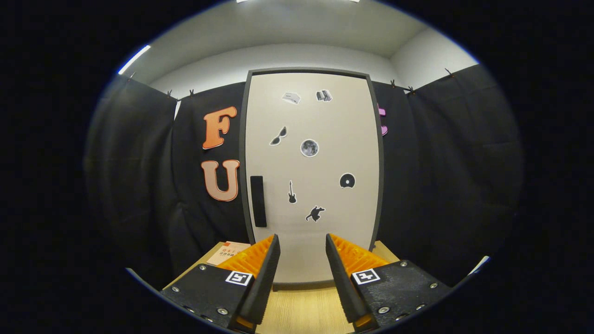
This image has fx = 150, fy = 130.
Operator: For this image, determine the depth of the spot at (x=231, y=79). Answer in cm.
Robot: 93.5 centimeters.
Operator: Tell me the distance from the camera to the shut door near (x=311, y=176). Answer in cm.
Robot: 35.9 centimeters.
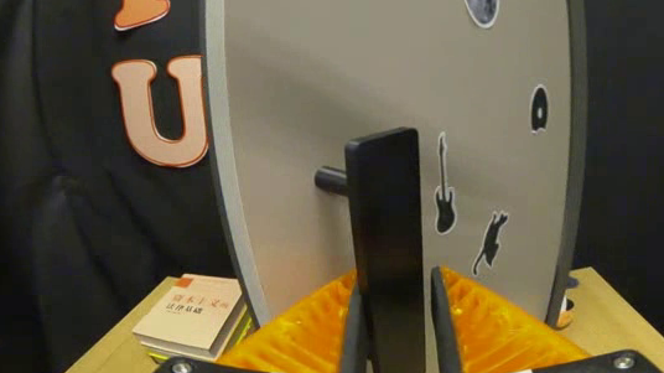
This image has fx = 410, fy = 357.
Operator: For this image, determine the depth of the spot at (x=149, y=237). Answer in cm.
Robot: 93.2 centimeters.
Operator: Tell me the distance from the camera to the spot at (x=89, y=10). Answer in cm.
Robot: 77.5 centimeters.
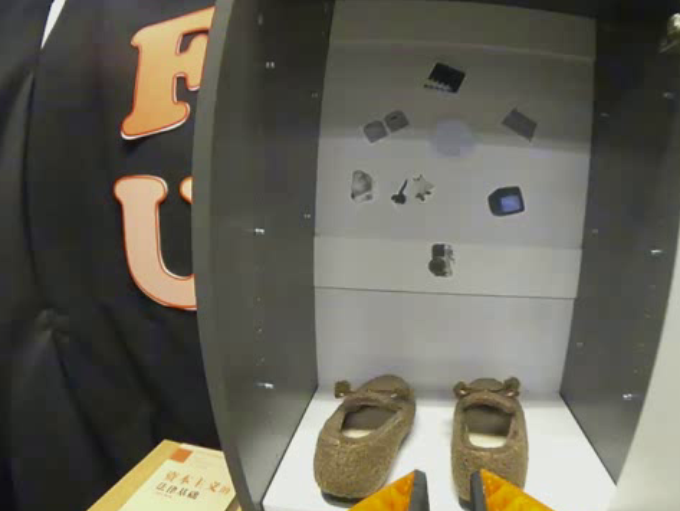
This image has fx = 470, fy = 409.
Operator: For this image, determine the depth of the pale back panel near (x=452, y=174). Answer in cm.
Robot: 54.5 centimeters.
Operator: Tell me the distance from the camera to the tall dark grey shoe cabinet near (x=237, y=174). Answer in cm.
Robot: 34.2 centimeters.
